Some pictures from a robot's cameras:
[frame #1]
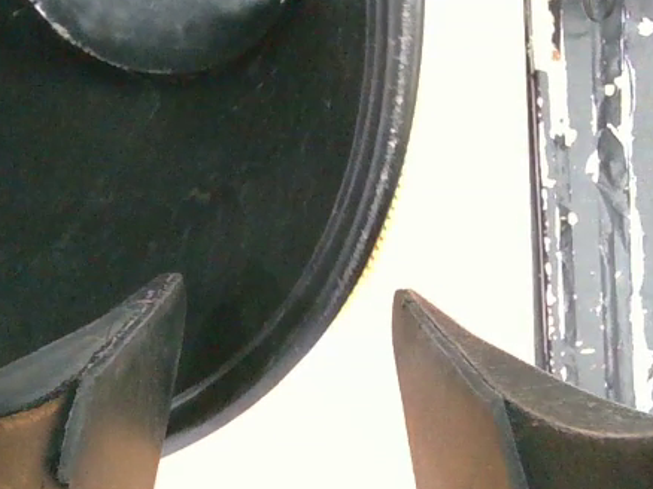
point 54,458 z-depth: 2.7 in.
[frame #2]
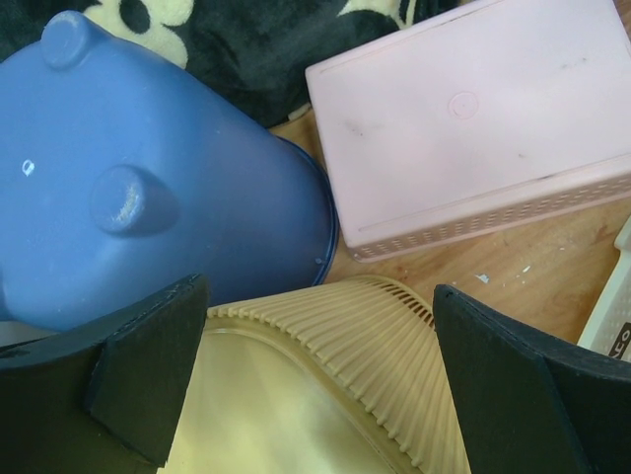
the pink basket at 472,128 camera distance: 13.1 in.
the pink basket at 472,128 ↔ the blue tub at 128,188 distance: 10.9 in.
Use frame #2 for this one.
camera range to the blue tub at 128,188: 7.7 in.
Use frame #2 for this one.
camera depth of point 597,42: 12.3 in.
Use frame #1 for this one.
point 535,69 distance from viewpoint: 17.7 in.
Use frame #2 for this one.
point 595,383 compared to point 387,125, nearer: Point 595,383.
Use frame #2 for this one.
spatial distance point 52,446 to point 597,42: 16.4 in.
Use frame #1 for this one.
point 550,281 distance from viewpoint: 18.5 in.
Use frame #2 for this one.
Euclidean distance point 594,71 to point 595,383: 13.6 in.
